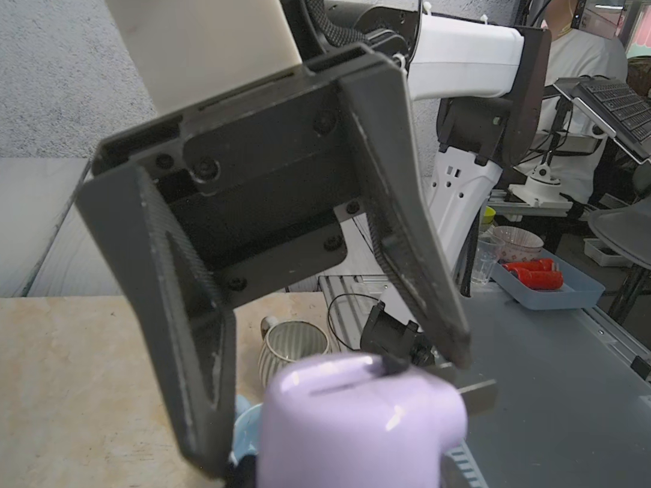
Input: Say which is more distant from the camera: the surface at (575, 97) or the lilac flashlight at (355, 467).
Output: surface at (575, 97)
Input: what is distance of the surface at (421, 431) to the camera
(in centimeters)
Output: 6.8
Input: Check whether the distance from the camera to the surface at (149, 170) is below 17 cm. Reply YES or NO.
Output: YES
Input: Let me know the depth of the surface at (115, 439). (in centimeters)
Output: 46.7
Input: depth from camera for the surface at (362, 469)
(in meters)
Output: 0.066
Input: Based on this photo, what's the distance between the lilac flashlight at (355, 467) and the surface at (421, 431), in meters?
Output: 0.012
